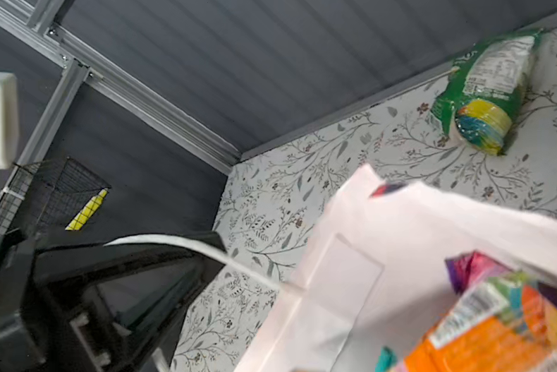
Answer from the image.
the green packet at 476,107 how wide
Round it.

9 cm.

